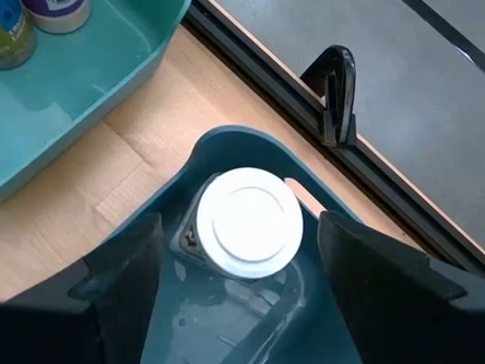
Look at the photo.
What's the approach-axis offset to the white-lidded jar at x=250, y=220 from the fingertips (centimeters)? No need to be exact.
Still 3 cm.
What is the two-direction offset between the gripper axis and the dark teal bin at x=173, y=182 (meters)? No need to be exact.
Shift 0.03 m left and 0.02 m down.
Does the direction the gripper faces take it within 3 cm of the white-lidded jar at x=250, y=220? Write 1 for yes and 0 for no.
1
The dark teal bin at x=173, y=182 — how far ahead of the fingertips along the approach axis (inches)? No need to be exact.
Around 4 in to go.
